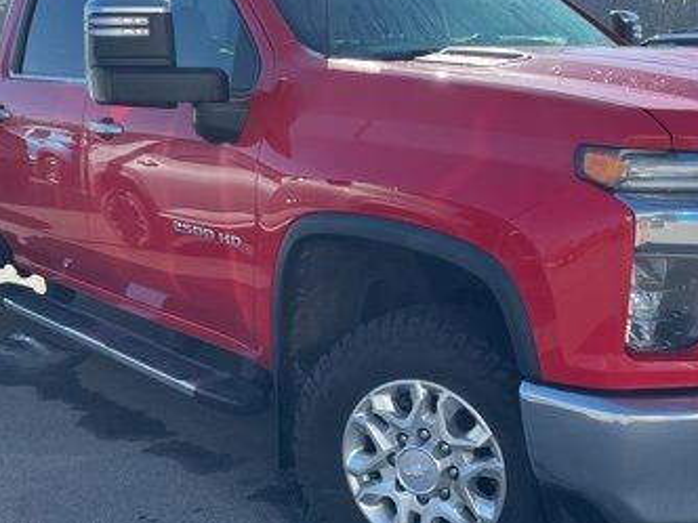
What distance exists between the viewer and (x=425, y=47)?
3.70 m

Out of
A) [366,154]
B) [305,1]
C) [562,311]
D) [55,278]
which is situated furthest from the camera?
[55,278]

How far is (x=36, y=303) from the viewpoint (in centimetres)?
529

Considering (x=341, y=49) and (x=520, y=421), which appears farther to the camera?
(x=341, y=49)

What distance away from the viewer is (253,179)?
348 cm

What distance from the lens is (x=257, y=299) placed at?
3.59 m

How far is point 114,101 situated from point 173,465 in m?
1.68

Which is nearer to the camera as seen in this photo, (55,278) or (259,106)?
(259,106)

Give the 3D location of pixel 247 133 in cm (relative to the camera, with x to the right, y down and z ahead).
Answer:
(-33, -42, 352)

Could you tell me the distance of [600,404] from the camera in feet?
8.42

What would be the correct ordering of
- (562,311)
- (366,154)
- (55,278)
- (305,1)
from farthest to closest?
1. (55,278)
2. (305,1)
3. (366,154)
4. (562,311)

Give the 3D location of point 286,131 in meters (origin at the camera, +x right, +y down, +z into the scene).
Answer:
(-0.19, -0.41, 3.36)

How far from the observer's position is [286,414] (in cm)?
356

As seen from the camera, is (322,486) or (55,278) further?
(55,278)

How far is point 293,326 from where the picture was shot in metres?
3.50

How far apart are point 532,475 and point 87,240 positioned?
8.13 feet

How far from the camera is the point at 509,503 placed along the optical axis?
2909 millimetres

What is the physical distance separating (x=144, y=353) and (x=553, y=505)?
2059 mm

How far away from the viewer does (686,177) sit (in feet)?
8.29

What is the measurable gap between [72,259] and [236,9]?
66.1 inches

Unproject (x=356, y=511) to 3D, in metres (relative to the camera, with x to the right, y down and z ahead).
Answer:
(0.02, 0.77, 3.28)

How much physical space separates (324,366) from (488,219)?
0.85 meters

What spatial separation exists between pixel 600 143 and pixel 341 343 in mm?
1093
